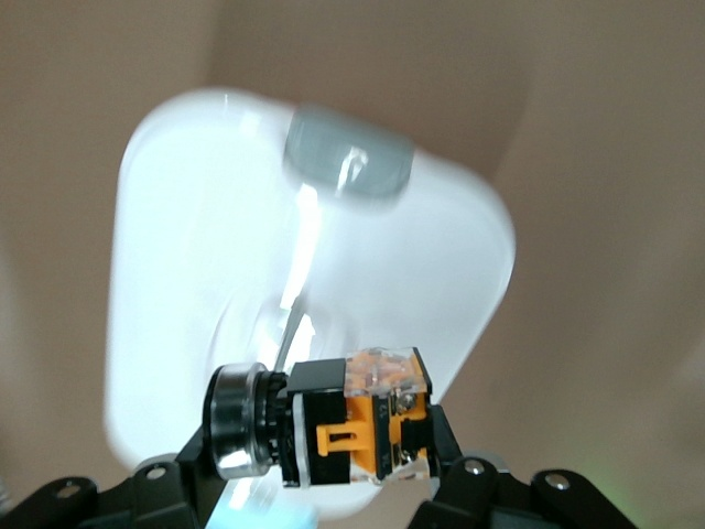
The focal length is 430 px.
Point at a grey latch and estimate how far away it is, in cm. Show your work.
Pixel: (350, 165)
Edges: (287, 138), (409, 179)
Size in pixels = √((409 − 287)² + (179 − 138)²) = 129 px
True size ≈ 6.7 cm
Depth = focal length × true size / size in pixels = 430 × 6.7 / 129 = 22.3 cm
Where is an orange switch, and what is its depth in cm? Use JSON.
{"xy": [355, 428], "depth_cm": 12.1}
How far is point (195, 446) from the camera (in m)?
0.12
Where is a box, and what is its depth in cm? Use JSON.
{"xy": [210, 231], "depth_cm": 25.1}
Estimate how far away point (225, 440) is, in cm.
12.3
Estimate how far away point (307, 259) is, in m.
0.26
